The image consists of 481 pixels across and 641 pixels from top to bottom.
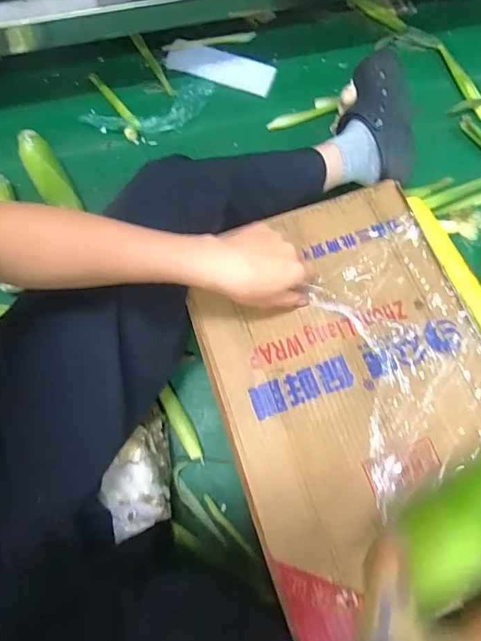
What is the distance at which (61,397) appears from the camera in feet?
1.563

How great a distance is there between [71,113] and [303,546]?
31.72 inches

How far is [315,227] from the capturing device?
523 millimetres

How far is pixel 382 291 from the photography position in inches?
19.78

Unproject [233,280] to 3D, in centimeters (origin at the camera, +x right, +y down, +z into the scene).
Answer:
(-0.5, -3.9, 41.4)

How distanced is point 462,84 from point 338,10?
311 mm

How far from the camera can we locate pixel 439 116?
2.667 feet

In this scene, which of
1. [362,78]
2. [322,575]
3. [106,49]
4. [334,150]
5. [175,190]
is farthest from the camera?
[106,49]

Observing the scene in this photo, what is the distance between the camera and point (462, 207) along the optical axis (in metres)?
0.747

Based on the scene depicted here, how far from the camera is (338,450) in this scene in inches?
17.99

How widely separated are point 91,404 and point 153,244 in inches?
7.83

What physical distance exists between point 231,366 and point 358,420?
144 mm

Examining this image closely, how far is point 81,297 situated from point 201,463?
1.020ft

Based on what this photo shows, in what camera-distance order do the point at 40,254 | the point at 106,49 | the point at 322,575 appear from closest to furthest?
1. the point at 40,254
2. the point at 322,575
3. the point at 106,49

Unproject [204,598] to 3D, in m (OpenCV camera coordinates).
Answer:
(-0.035, 0.287, 0.486)

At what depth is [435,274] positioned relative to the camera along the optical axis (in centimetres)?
50.6

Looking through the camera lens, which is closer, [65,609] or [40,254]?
[40,254]

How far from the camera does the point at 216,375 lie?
1.578 feet

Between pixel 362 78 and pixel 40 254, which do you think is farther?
pixel 362 78

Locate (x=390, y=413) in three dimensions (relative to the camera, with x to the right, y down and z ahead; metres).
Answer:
(0.158, 0.094, 0.463)

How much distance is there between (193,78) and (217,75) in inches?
1.90

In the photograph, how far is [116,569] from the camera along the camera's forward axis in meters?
0.459

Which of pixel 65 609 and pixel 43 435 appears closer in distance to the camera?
pixel 65 609
